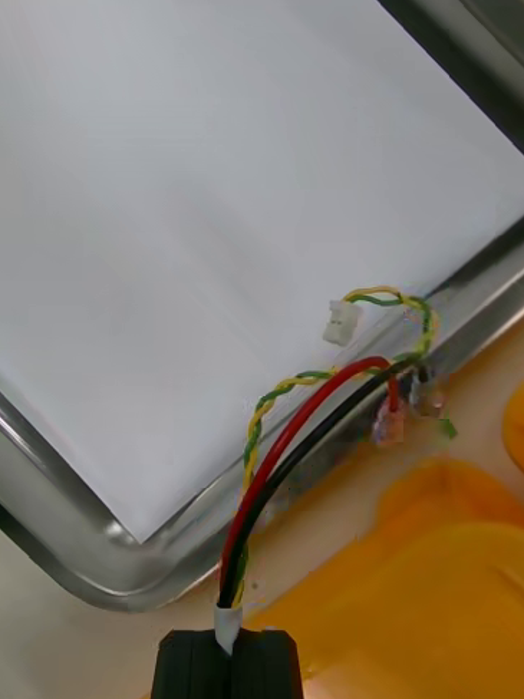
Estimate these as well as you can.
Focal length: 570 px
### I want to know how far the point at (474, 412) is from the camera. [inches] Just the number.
8.8

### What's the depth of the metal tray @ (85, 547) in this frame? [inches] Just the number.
9.3

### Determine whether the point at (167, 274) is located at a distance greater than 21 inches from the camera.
Nope.

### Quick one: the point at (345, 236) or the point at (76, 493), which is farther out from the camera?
point at (76, 493)

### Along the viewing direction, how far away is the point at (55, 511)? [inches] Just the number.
9.3

